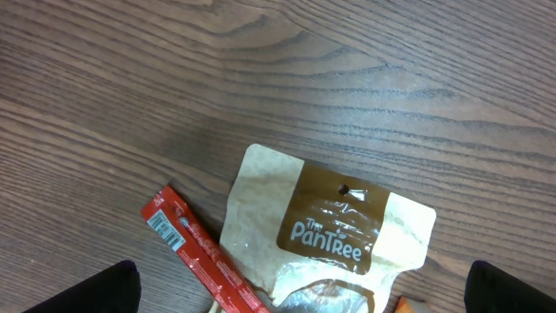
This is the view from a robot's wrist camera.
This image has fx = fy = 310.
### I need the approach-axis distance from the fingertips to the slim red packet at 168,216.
roughly 12.2 cm

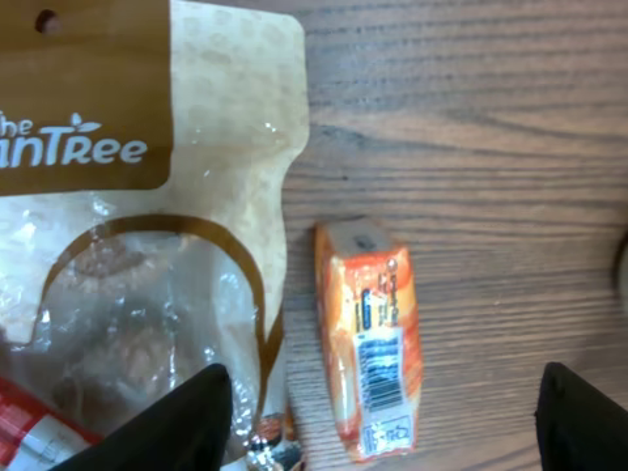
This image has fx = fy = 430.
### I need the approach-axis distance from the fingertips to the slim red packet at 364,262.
roughly 3.8 cm

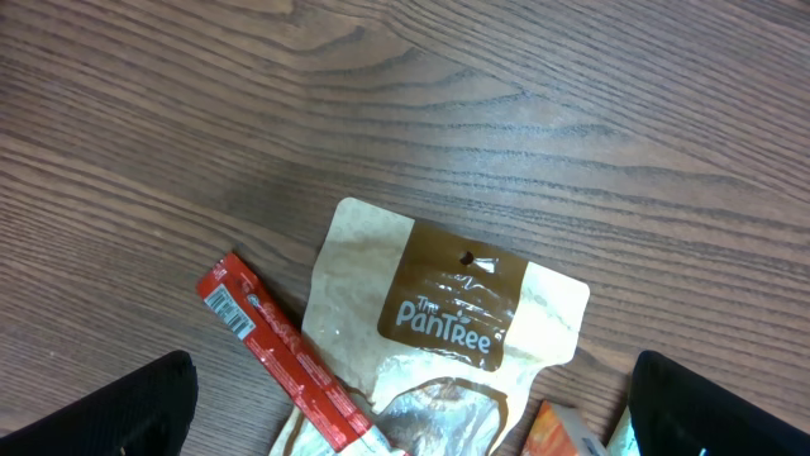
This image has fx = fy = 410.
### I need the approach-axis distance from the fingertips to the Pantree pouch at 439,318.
roughly 10.6 cm

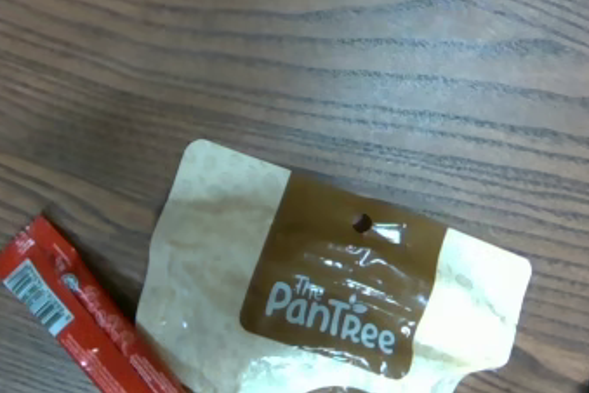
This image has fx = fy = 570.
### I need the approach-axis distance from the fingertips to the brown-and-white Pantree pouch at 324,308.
roughly 10.6 cm

